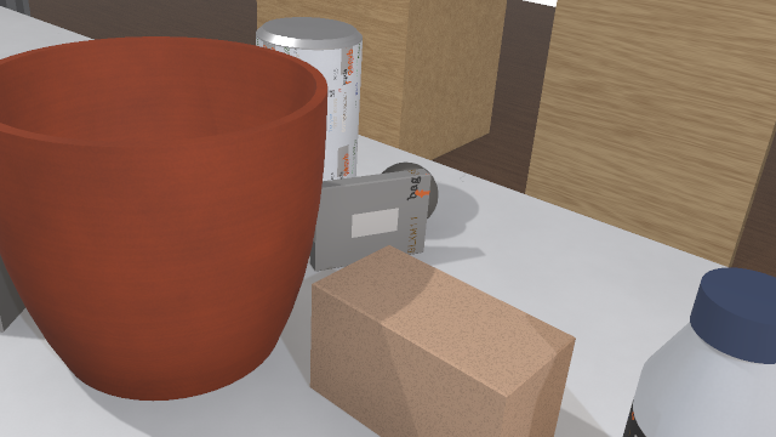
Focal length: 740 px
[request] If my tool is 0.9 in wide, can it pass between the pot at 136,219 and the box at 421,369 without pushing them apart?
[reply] no
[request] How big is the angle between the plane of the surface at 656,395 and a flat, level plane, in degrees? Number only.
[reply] 66
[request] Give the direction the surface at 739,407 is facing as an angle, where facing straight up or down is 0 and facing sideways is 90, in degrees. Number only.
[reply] 66
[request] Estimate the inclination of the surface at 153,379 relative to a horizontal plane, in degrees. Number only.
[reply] 71
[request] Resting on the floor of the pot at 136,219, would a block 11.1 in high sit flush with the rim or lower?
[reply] no
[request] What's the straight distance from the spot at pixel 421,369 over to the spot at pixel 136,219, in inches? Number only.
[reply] 4.8
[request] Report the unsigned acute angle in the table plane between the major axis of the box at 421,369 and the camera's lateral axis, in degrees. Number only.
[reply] 42
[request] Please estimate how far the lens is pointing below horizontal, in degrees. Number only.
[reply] 28
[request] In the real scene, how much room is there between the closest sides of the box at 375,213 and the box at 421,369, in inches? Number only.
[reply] 3.0
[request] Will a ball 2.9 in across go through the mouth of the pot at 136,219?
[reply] yes
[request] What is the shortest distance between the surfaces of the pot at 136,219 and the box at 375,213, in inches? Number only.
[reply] 0.8
